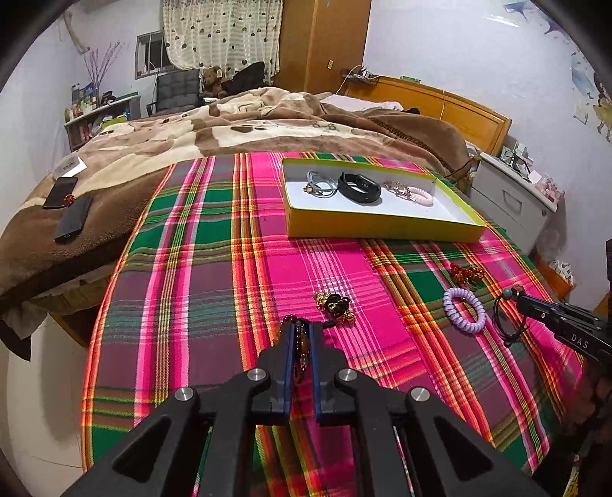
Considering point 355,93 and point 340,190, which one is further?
point 355,93

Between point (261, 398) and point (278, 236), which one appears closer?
point (261, 398)

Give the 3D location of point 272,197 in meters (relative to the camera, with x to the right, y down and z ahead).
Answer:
(-0.040, -0.088, 0.288)

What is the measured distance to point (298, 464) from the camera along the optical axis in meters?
0.097

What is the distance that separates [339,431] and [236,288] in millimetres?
130

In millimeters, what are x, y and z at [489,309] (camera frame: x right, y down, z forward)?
(202, 46, 193)

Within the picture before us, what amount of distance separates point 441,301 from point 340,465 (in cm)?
17.0

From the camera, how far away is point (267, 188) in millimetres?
307

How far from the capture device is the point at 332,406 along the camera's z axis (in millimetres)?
63

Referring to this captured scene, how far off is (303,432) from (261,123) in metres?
1.026

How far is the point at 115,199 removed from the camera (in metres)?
0.371

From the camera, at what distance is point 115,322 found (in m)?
0.138

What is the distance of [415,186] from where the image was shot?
14.33 inches

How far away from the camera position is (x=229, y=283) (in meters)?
0.185

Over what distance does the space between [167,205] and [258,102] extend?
1.193 m

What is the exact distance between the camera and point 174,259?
7.68 inches

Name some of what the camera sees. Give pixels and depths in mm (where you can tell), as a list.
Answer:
- dark brown beaded bracelet [300,346]
- small black-and-gold ornament [337,304]: 171 mm
- black wristband [360,187]
- pale pink coiled bracelet [421,195]
- grey coiled cord [319,184]

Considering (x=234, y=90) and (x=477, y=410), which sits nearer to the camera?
(x=477, y=410)
